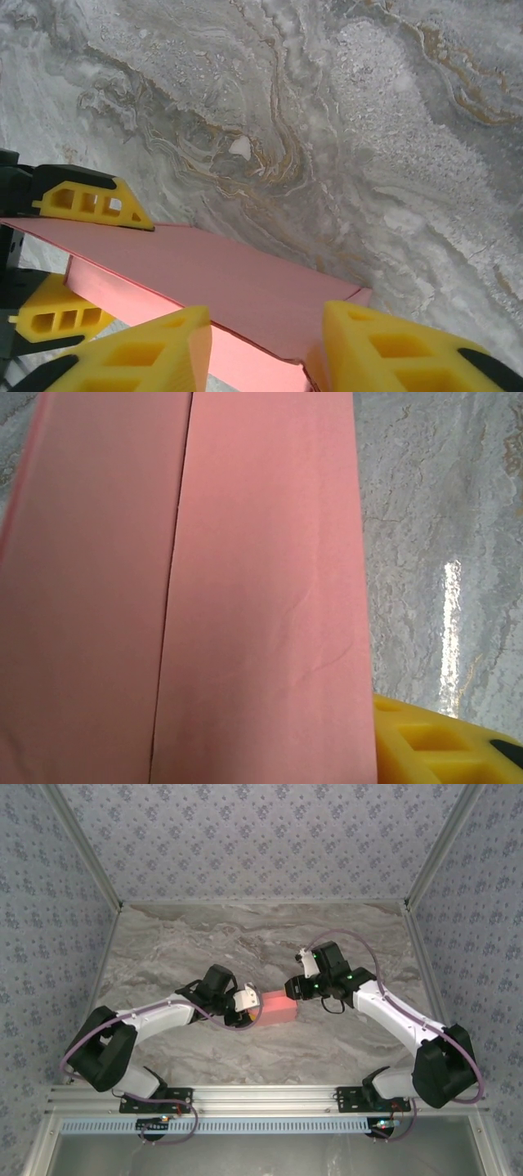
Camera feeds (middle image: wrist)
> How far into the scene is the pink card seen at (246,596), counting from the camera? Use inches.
about 2.4 in
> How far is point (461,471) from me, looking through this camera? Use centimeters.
about 18.4 cm
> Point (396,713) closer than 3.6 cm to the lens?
no
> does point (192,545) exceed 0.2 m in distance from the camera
no
